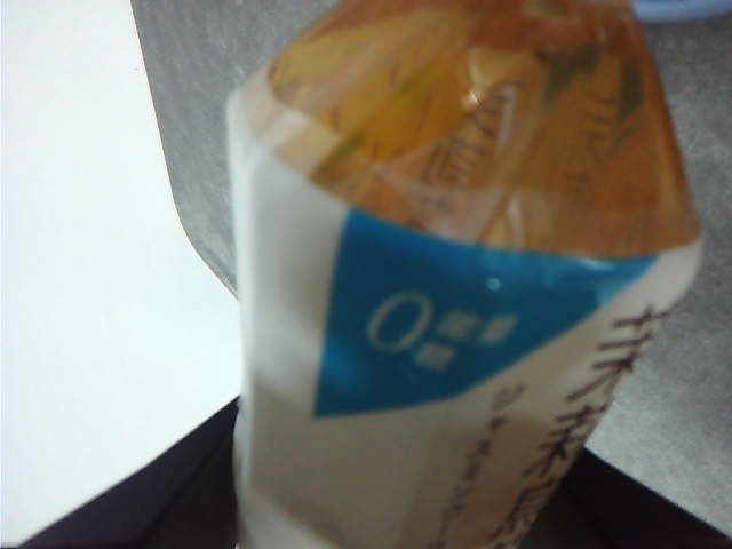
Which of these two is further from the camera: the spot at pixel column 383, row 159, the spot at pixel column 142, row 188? the spot at pixel column 142, row 188
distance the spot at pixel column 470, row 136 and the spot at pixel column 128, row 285 65.6 centimeters
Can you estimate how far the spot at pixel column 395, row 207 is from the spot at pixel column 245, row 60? 28.8 centimeters
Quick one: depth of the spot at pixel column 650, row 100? 20.4 centimeters
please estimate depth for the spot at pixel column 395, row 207 20.5 centimeters
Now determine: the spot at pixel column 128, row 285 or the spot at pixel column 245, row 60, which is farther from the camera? the spot at pixel column 128, row 285
